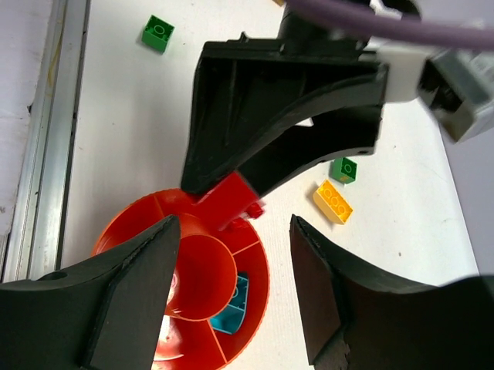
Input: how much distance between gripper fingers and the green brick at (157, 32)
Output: Around 0.338 metres.
